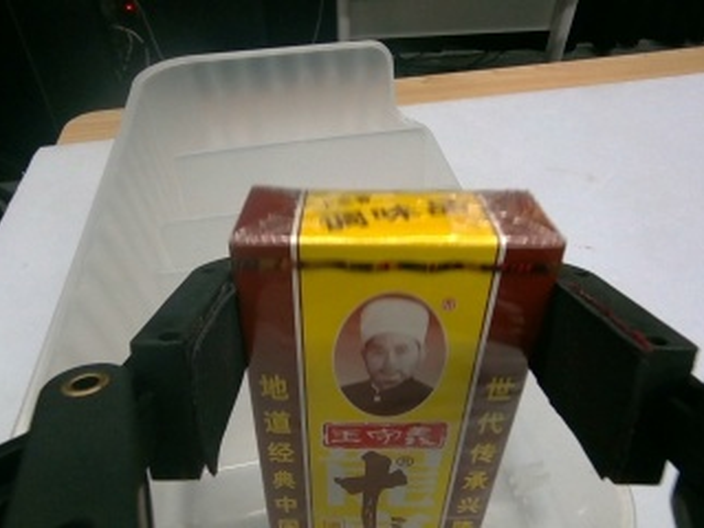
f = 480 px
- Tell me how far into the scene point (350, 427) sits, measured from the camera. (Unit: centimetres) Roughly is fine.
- ~10 centimetres.
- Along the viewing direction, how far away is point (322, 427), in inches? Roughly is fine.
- ~4 inches.
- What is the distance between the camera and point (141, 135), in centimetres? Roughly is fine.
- ~20 centimetres.
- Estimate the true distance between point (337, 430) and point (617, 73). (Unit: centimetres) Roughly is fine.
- ~48 centimetres.
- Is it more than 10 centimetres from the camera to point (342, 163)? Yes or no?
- Yes.
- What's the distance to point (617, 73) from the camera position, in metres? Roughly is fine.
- ~0.45 metres.
